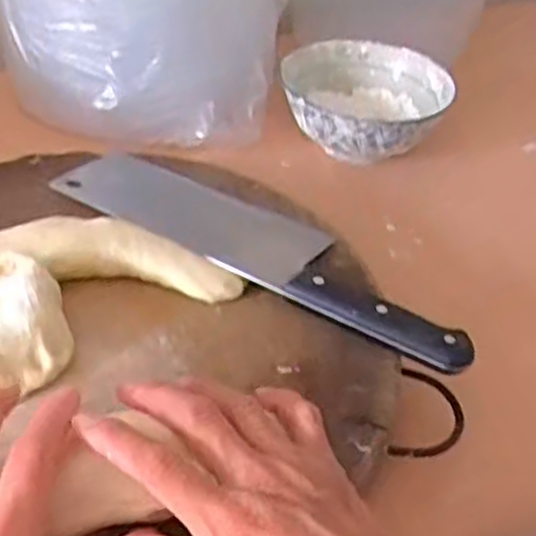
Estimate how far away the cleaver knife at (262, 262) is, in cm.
49.3
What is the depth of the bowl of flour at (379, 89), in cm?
67.5
